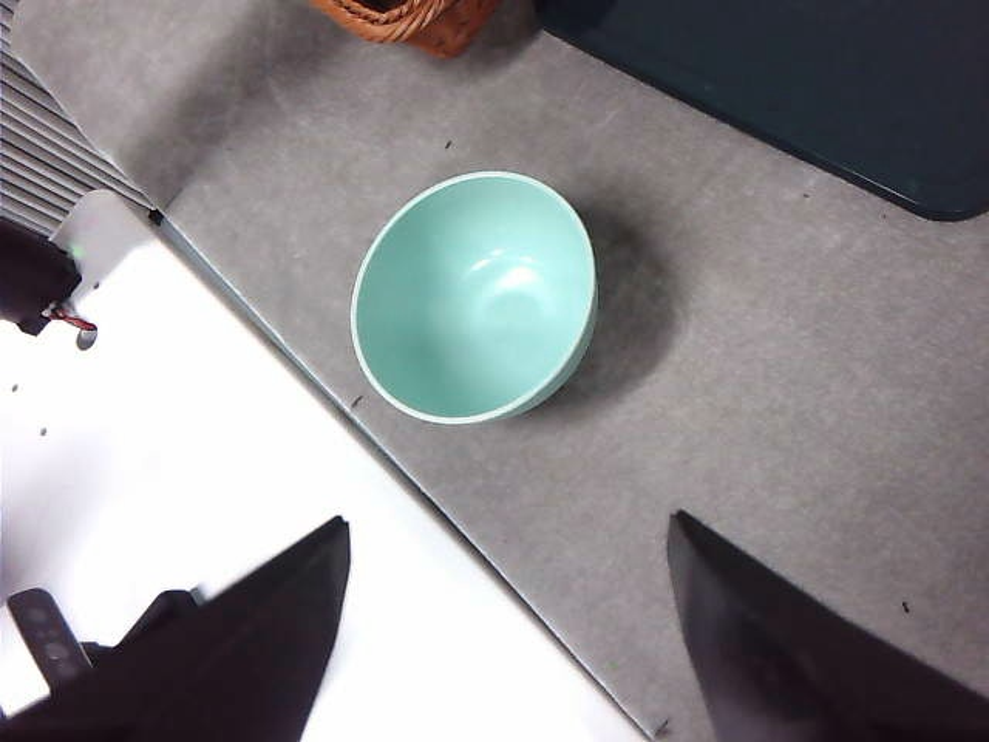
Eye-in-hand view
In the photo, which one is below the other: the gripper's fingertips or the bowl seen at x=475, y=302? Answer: The gripper's fingertips.
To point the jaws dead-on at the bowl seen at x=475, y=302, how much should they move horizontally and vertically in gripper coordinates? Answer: Left 17 millimeters / down 27 millimeters.
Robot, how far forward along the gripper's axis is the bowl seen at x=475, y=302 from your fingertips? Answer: 249 millimeters.
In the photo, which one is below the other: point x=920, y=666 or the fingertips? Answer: Point x=920, y=666.
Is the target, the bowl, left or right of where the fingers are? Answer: Left.
